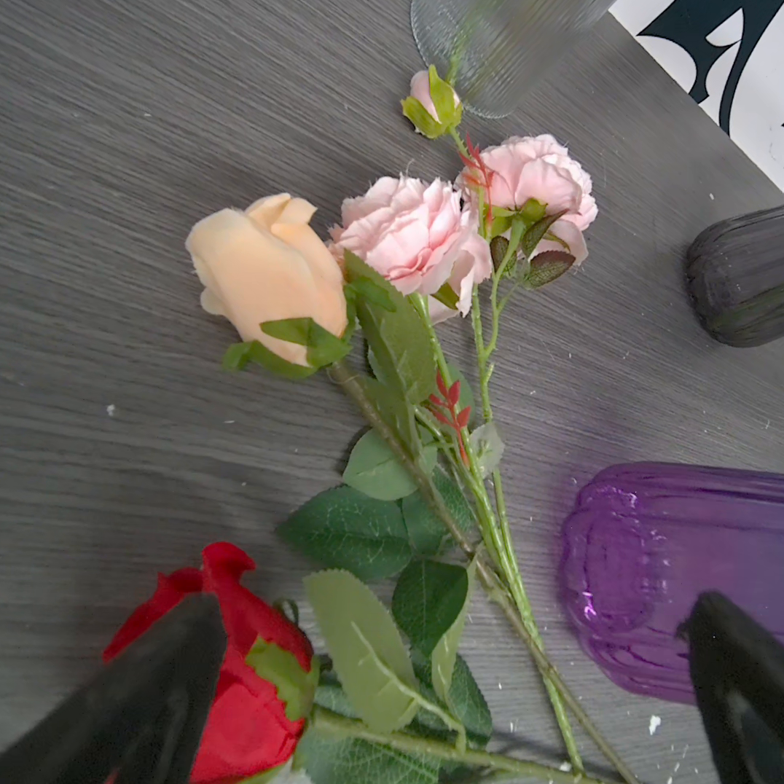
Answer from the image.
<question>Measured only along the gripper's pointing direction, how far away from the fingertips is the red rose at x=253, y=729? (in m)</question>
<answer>Roughly 0.011 m.</answer>
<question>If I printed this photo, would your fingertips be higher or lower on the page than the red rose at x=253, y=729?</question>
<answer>Higher.</answer>
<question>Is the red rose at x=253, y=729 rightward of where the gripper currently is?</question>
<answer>No</answer>
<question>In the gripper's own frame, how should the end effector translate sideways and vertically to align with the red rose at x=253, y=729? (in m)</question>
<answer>Left: 0.050 m; down: 0.053 m.</answer>
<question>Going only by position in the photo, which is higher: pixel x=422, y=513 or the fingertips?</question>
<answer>Pixel x=422, y=513.</answer>
